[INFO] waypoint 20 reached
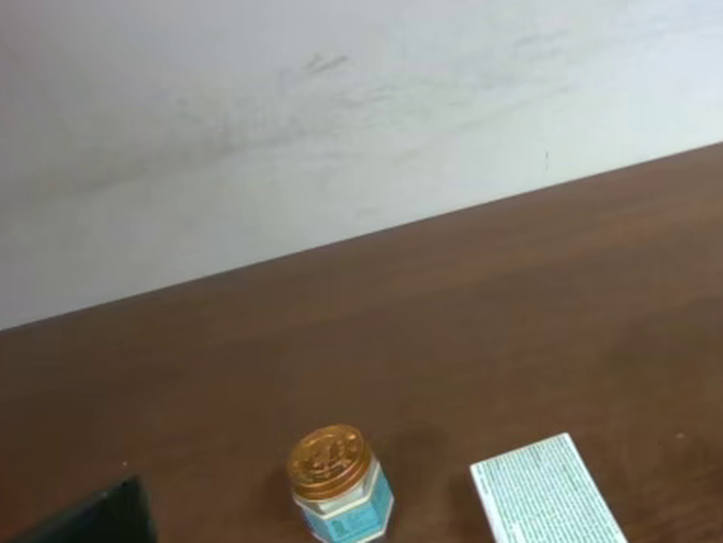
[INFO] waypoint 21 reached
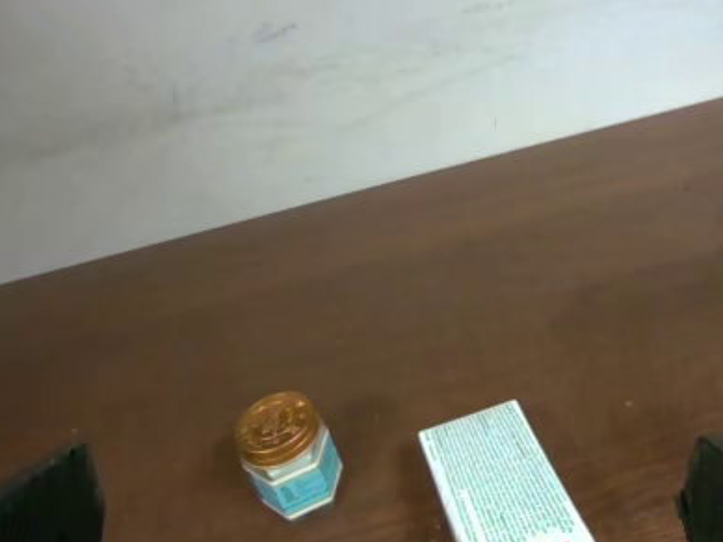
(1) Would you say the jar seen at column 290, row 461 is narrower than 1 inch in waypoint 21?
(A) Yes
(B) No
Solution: (B) No
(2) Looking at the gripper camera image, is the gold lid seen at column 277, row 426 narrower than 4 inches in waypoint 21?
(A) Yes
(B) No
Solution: (A) Yes
